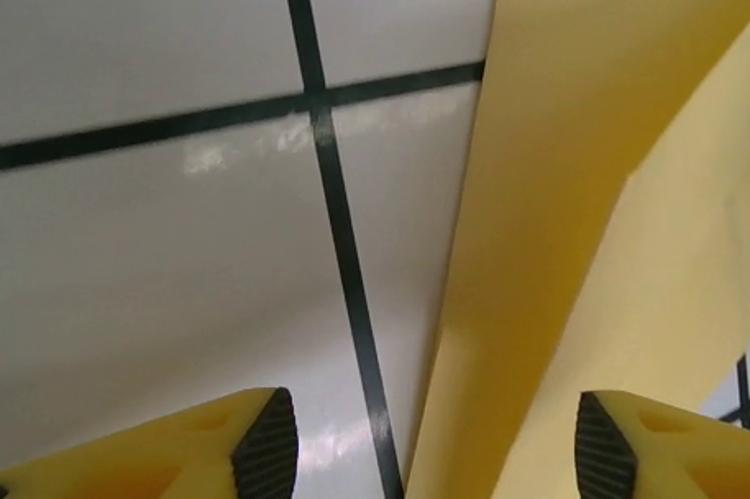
From the wrist camera, does the yellow paper at pixel (x=665, y=2) show up left or right of the gripper?
right
The yellow paper at pixel (x=665, y=2) is how far from the camera, in centimetres?
14.3 cm
Which vertical way does the arm shift, in its camera's picture, to aim straight at the yellow paper at pixel (x=665, y=2)?
up
